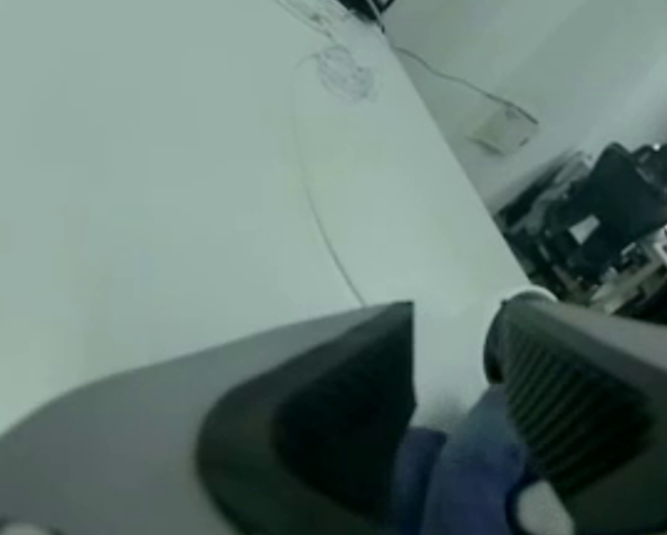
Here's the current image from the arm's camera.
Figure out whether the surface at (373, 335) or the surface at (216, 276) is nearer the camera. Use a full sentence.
For the surface at (216, 276) versus the surface at (373, 335), closer to the camera is the surface at (373, 335).
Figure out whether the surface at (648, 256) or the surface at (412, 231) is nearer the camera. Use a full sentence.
For the surface at (412, 231) versus the surface at (648, 256), closer to the camera is the surface at (412, 231).
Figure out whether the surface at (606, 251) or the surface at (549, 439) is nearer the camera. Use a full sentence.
For the surface at (549, 439) versus the surface at (606, 251), closer to the camera is the surface at (549, 439).
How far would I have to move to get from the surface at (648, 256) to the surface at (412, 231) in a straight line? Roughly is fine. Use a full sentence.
The Euclidean distance from the surface at (648, 256) to the surface at (412, 231) measures 1998 mm.
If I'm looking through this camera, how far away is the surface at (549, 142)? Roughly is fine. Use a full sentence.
Measured from the camera, the surface at (549, 142) is 1381 mm away.
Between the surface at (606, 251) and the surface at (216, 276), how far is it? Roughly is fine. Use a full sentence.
The distance separating the surface at (216, 276) and the surface at (606, 251) is roughly 1932 mm.
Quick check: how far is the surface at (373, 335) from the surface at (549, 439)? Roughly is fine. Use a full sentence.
distance from the surface at (373, 335) to the surface at (549, 439) is roughly 54 mm
